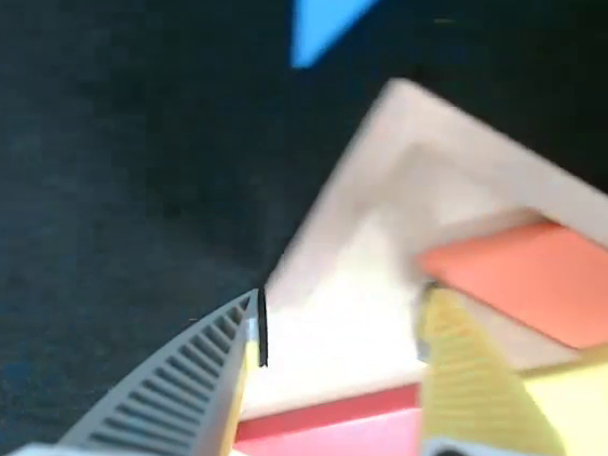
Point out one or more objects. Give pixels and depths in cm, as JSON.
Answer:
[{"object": "blue triangle", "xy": [333, 11], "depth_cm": 9.5}, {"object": "wooden tray", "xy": [328, 210], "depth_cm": 12.0}]

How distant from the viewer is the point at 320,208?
11.9cm

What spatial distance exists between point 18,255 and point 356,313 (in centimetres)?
9.0

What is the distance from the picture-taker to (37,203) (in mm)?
117

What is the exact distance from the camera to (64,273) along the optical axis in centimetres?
12.4

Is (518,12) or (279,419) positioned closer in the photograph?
(518,12)

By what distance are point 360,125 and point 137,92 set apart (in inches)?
1.93

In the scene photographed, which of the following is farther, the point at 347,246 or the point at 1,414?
the point at 1,414

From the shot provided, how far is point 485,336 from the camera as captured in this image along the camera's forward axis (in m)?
0.110

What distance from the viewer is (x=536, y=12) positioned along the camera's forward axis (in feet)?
0.325

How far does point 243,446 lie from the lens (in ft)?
0.500

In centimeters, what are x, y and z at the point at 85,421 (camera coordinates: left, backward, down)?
(3.7, -8.1, 3.2)

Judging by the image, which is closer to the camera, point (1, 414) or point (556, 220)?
point (556, 220)

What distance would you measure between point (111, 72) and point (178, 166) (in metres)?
0.024

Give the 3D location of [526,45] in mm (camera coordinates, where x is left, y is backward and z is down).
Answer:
(-45, -102, -37)

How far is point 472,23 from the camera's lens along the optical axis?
0.327 ft

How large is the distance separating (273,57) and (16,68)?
5.5cm

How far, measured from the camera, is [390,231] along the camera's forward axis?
0.126 meters
